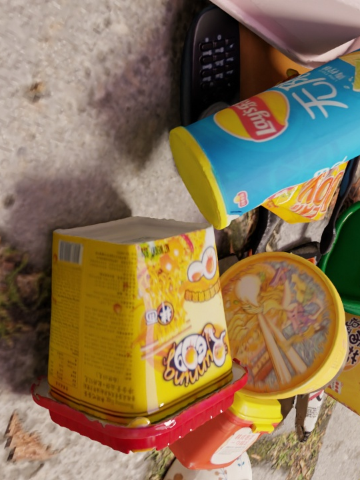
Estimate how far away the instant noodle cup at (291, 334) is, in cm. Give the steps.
Endpoints: (284, 252), (284, 399)
Actual span: about 12.9 cm
Apparent span = 399 - 252 = 147 px
Focal length: about 610 px
Distance = focal length * actual span / apparent span = 610 * 12.9 / 147 = 53.5 cm
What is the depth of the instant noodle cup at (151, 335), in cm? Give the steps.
Endpoints: (138, 216), (138, 452)
Actual span: about 15.3 cm
Apparent span = 452 - 216 = 236 px
Distance = focal length * actual span / apparent span = 610 * 15.3 / 236 = 39.5 cm
